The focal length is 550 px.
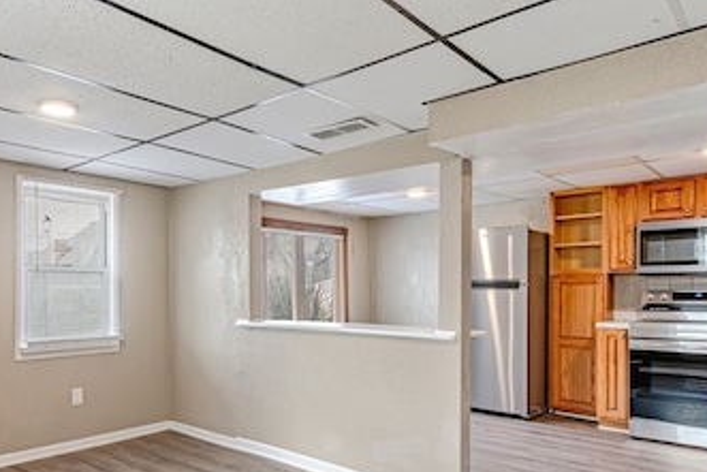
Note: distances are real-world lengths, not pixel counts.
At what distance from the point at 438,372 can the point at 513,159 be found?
4.22 ft

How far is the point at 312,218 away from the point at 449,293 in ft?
11.3

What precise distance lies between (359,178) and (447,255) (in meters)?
0.87

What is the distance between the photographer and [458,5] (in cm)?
203

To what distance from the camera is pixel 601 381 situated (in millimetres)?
5505

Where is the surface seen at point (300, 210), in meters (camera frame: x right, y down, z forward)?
(-0.67, -0.28, 6.41)

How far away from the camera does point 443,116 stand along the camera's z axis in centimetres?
300

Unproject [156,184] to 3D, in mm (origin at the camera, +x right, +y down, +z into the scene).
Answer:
(-1763, -452, 4732)

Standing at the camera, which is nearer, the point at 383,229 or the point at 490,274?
the point at 490,274

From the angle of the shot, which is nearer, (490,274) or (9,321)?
(9,321)

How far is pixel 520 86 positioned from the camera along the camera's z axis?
2782mm

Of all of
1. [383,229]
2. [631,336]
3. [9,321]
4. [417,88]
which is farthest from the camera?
[383,229]

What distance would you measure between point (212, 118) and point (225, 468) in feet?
7.99

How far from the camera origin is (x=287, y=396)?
406 centimetres

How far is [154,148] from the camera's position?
11.6 feet

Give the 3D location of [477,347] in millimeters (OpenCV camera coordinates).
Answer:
(1217, 1179, 6025)

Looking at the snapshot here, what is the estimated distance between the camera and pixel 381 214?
721cm

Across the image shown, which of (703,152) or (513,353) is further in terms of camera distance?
(513,353)

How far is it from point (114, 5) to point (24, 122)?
1.52 meters

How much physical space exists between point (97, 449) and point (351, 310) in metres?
3.73

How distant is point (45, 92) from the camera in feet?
8.16

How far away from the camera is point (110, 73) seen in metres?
2.33

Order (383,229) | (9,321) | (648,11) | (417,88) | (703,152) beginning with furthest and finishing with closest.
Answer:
(383,229)
(703,152)
(9,321)
(417,88)
(648,11)
